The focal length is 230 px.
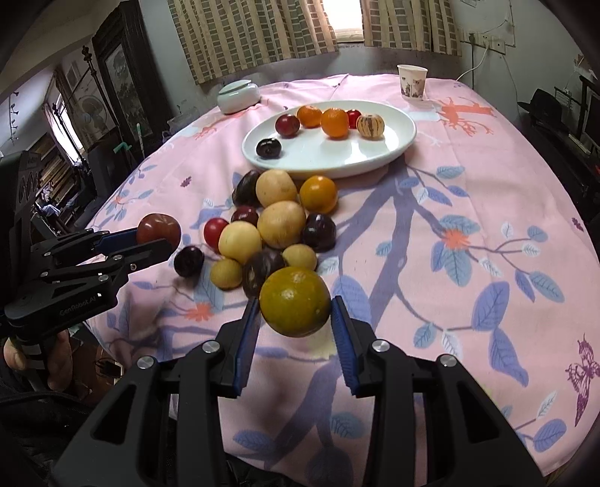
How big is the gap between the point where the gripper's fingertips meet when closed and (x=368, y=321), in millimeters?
55

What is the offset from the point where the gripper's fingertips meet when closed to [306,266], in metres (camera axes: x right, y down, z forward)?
(0.006, -0.020, 0.046)

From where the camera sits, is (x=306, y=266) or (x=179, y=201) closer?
(x=306, y=266)

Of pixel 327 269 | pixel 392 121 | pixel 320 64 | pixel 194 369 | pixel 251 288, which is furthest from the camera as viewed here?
pixel 320 64

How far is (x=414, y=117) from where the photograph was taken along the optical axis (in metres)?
0.333

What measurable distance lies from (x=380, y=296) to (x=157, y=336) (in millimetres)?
179

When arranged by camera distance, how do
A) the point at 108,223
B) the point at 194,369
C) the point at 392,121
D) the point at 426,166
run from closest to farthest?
the point at 194,369 → the point at 426,166 → the point at 392,121 → the point at 108,223

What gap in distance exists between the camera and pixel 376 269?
0.572 feet

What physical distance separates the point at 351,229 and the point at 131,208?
39.6 cm

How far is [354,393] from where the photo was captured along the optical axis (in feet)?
0.203

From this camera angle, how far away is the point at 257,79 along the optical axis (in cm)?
111.8

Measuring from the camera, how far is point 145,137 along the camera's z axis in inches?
54.76

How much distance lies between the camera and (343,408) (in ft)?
0.313

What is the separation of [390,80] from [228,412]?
0.797 m

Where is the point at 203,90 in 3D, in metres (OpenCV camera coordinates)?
(-0.648, -1.074, 1.239)

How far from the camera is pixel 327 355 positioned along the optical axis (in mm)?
133

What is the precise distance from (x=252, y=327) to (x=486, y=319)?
0.507 feet

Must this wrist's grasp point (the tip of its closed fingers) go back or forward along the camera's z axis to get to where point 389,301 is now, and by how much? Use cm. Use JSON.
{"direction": "forward", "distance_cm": 2.5}

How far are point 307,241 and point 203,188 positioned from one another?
21.6cm

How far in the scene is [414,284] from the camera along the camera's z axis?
0.155 m

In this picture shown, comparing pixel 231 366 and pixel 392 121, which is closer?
pixel 231 366

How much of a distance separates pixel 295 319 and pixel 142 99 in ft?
6.221

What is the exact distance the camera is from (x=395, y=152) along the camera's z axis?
0.217 metres

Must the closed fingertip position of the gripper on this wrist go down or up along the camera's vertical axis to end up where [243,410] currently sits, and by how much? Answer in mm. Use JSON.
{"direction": "down", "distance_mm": 57}

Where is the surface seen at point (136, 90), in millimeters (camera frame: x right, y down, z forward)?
(-1171, -1127, 1083)

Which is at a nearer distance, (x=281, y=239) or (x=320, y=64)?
(x=281, y=239)

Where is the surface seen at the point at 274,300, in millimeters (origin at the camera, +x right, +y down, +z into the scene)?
(-11, 26, 105)
